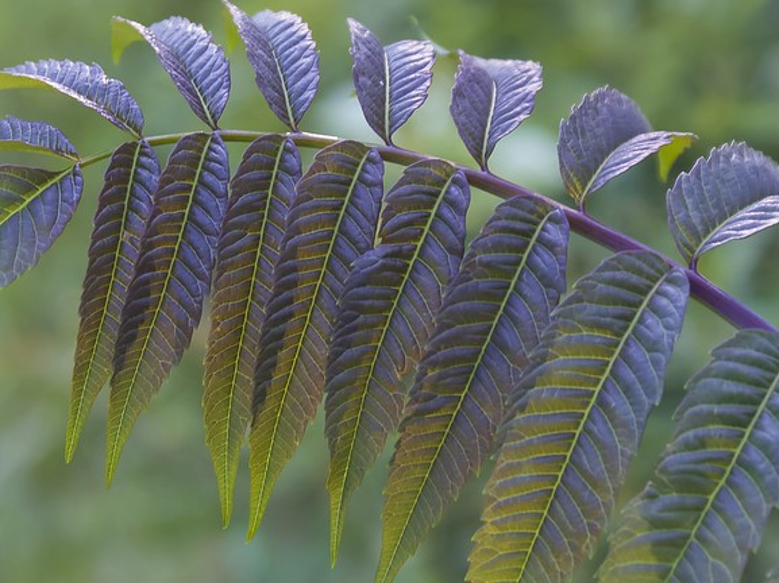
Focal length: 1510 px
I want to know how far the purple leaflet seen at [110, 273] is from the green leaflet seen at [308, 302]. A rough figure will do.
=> ~5 centimetres
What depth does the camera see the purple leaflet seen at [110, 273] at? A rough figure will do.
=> ~34 centimetres
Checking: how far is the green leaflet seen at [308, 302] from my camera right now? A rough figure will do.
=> ~33 centimetres
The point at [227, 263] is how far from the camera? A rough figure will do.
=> ~34 centimetres
